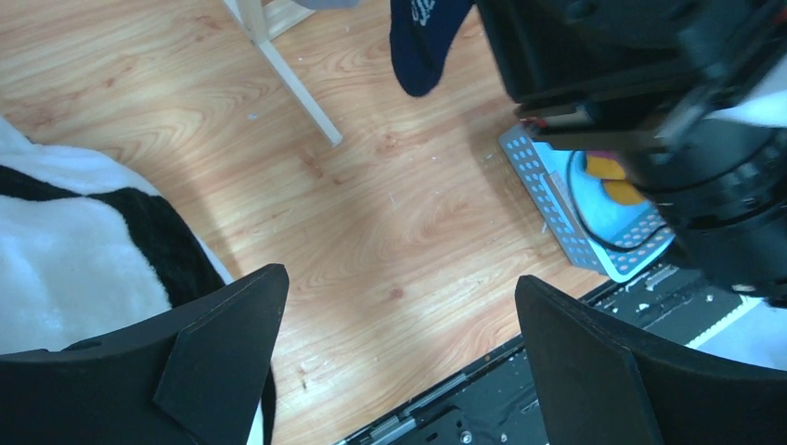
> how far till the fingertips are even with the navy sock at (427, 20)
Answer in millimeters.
130 mm
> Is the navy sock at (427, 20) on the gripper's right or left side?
Right
